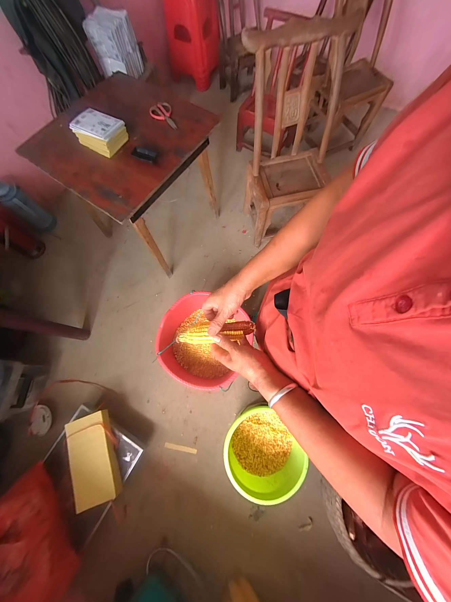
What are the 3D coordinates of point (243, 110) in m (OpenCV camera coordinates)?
(0.124, -1.332, 1.436)

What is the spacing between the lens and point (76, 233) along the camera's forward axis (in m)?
1.45

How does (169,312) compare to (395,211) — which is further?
(169,312)

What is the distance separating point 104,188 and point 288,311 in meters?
0.94

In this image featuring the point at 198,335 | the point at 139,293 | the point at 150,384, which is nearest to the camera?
the point at 198,335

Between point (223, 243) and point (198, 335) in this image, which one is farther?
point (223, 243)

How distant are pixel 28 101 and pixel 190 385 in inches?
70.43

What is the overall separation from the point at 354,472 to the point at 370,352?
0.19m

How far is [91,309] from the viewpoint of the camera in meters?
1.37

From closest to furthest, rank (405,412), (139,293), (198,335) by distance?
(405,412)
(198,335)
(139,293)

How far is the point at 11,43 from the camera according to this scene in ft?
3.30

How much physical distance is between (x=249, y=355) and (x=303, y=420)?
126 mm

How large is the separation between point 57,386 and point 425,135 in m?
1.72

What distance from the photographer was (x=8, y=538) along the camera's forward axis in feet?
2.64

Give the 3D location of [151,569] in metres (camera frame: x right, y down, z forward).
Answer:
(-0.345, 1.249, 0.957)

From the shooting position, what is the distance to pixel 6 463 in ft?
3.52

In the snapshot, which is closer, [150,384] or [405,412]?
[405,412]

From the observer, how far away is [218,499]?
107.0 cm

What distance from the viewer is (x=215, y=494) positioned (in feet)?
3.54

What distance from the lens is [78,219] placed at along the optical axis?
1411 mm

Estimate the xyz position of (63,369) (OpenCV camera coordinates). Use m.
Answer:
(-1.002, 0.421, 1.274)

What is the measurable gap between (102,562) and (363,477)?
4.470 ft

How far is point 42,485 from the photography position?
94.2 cm
